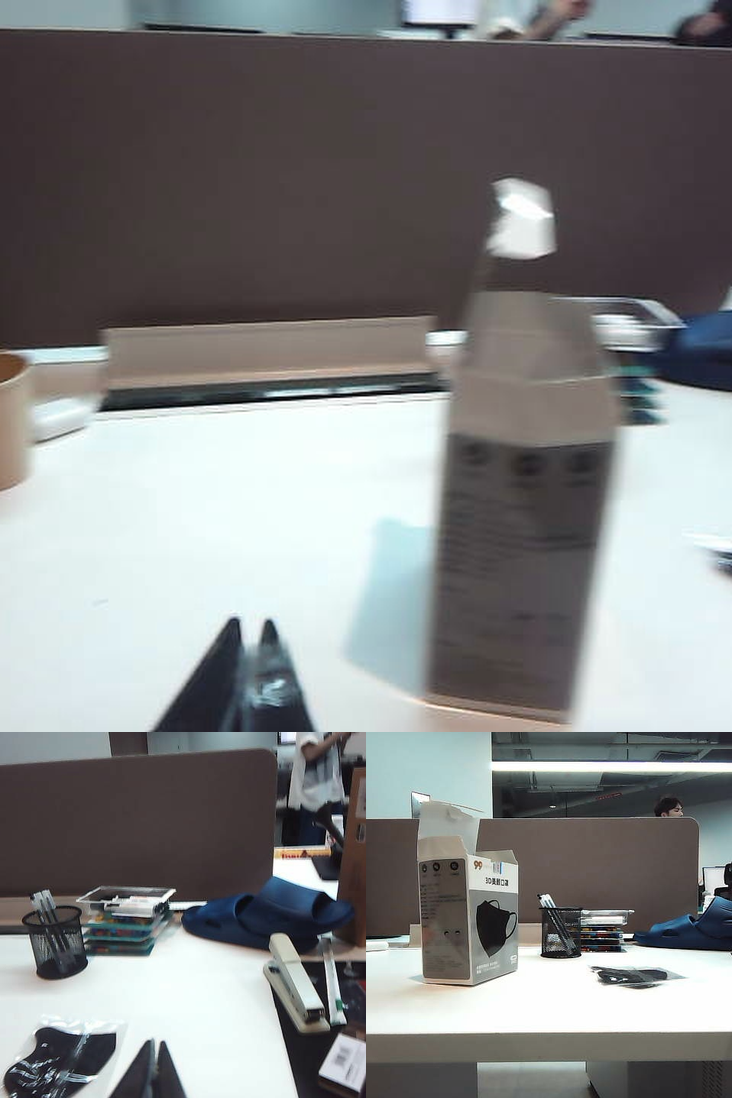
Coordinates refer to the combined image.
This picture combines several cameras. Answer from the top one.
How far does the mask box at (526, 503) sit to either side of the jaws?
right 0.101 m

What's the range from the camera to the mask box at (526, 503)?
0.308 m

